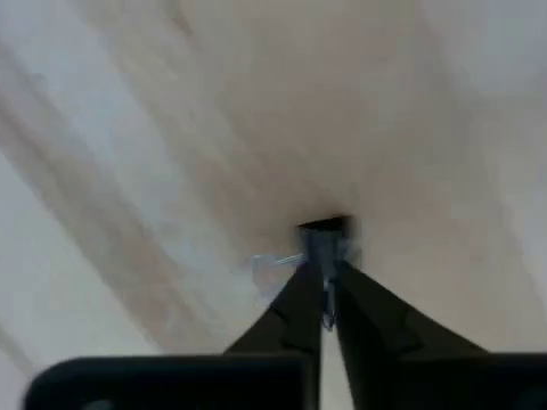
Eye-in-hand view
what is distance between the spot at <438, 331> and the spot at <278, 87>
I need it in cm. ~8.3 centimetres
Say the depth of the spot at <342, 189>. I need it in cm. ~12.2 centimetres
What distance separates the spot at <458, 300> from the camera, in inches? ~5.2 inches
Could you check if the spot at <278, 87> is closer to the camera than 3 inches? no
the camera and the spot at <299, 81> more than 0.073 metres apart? yes
